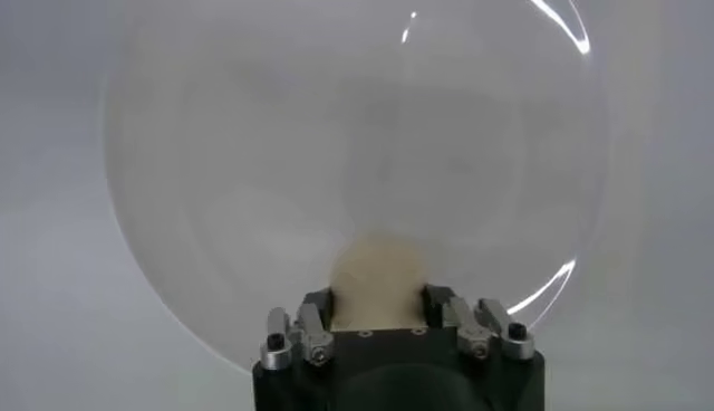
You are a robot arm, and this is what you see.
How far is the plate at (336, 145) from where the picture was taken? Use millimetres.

239 millimetres.

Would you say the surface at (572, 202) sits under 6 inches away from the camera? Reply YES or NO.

NO

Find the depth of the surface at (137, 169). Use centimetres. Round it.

About 22 centimetres.

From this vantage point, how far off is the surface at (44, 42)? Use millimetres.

It's 219 millimetres away.

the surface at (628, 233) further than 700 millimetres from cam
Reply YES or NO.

NO

